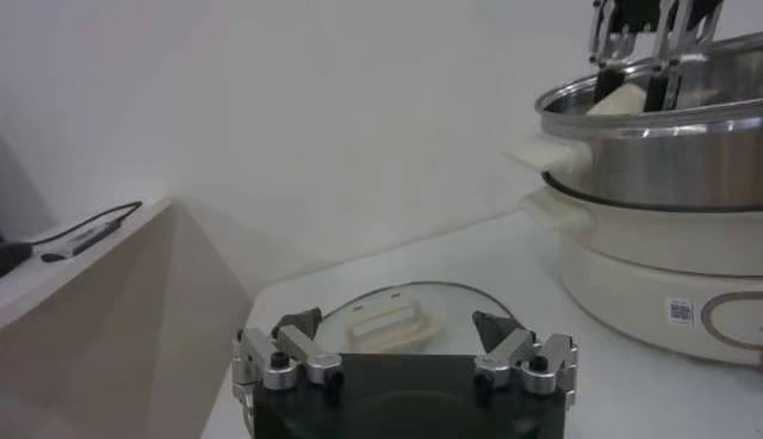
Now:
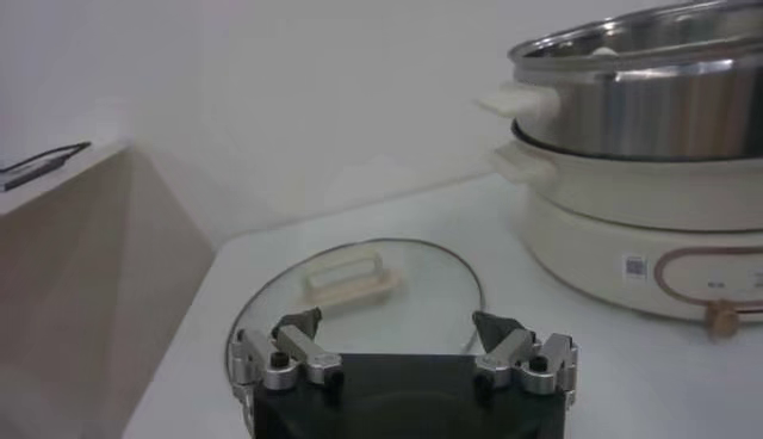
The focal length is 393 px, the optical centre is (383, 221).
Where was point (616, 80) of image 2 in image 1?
[645, 136]
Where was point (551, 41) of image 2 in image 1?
[574, 87]
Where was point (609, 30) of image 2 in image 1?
[631, 73]
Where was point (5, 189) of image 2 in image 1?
[73, 254]
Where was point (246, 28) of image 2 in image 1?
[281, 89]
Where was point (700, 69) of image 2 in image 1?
[729, 127]
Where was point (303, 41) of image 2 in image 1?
[334, 97]
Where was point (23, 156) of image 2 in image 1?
[81, 217]
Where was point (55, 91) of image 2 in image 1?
[110, 156]
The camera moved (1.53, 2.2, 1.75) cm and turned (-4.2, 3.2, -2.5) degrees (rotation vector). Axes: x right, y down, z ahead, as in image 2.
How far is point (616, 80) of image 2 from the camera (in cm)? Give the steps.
Same point in image 1: (645, 136)
Lens distortion: small
Without the rotation = (645, 136) rotated by (4.2, -3.2, 2.5) degrees = (623, 120)
Disparity in y = 120 - 80 = 40 px
Pixels from centre = 120 - 221 = -101 px
Depth = (focal length * move down - pixels from centre * move ahead) / disparity = (393 * 2.2 - (-101) * 1.75) / 40 = (864.6 - (-176.75)) / 40 = 1041.35 / 40 = 26.0 cm
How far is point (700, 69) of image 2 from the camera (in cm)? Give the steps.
Same point in image 1: (729, 127)
Lens distortion: small
Without the rotation = (729, 127) rotated by (4.2, -3.2, 2.5) degrees = (702, 116)
Disparity in y = 116 - 69 = 47 px
Pixels from centre = 116 - 221 = -105 px
Depth = (focal length * move down - pixels from centre * move ahead) / disparity = (393 * 2.2 - (-105) * 1.75) / 47 = (864.6 - (-183.75)) / 47 = 1048.35 / 47 = 22.3 cm
